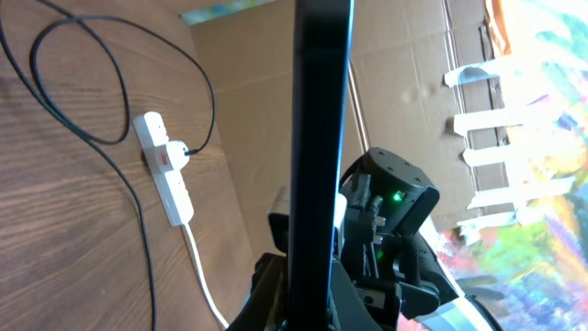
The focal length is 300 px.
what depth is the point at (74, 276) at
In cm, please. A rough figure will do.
32 cm
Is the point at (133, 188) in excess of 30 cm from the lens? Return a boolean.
true
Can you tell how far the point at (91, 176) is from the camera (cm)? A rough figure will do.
38 cm
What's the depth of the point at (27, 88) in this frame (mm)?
322 mm
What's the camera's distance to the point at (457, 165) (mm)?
912 mm
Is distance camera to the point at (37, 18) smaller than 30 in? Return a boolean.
true
